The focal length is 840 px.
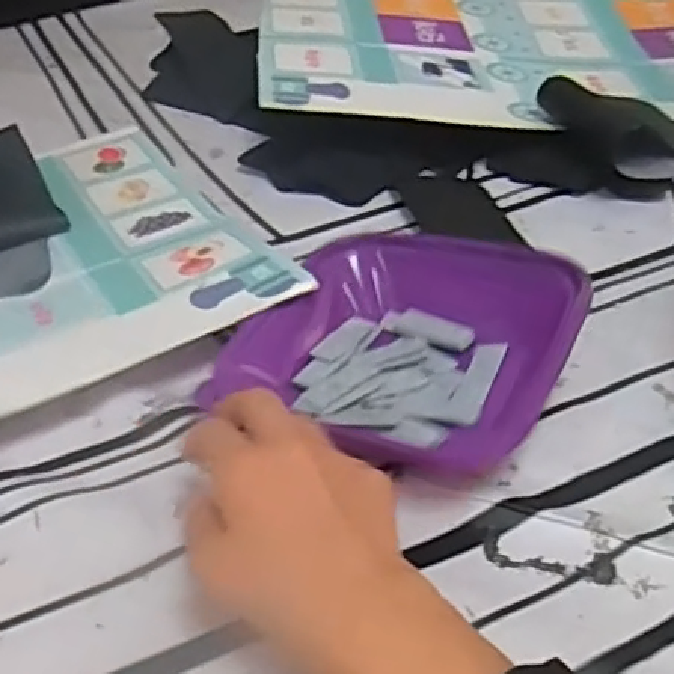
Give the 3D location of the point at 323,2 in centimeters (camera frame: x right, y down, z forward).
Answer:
(-1.3, -32.5, 84.4)

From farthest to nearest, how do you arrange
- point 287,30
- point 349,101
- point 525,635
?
point 287,30 > point 349,101 > point 525,635

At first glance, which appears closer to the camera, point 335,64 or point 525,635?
point 525,635

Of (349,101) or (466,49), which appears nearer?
(349,101)

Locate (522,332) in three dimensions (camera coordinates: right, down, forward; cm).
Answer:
(11.1, -0.2, 50.8)

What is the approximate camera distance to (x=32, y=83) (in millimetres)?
942

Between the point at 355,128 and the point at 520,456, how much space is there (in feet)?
1.186

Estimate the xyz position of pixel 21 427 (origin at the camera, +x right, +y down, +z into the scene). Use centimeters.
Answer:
(-18.4, 5.3, 49.0)

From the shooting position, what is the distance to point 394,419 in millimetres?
463

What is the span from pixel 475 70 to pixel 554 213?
7.32 inches

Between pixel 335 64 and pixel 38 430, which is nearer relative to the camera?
pixel 38 430

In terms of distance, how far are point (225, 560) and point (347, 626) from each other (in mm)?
69

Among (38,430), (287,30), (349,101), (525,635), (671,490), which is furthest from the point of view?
(287,30)

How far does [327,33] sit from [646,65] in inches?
11.58

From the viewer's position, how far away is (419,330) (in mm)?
523

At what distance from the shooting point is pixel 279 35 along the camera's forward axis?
0.763 meters

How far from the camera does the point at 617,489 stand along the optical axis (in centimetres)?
42.7

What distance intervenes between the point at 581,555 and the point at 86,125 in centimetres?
65.1

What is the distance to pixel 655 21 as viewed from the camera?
86.8 centimetres

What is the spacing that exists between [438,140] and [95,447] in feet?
1.266

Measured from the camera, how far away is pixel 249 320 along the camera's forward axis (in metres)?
0.504

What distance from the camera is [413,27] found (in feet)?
2.651

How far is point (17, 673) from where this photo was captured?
369mm
